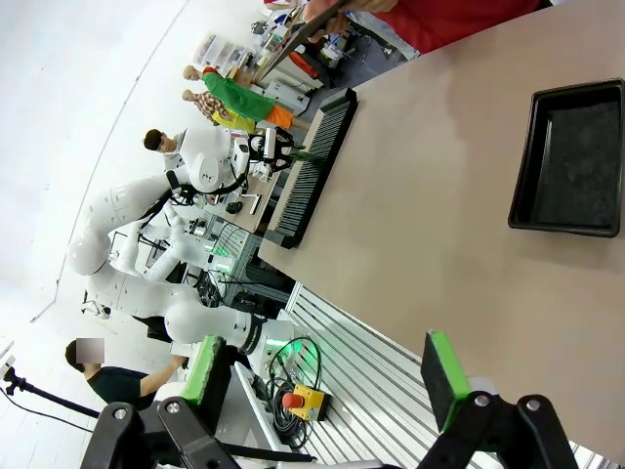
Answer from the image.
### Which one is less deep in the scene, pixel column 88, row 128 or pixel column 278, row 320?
Pixel column 278, row 320

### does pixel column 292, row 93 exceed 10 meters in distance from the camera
Nope

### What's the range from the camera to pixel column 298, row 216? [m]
About 0.94 meters

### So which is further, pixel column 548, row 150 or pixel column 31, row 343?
Pixel column 31, row 343

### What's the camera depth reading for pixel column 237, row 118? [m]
About 4.57 meters

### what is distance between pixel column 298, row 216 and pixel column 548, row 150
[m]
About 0.68 meters

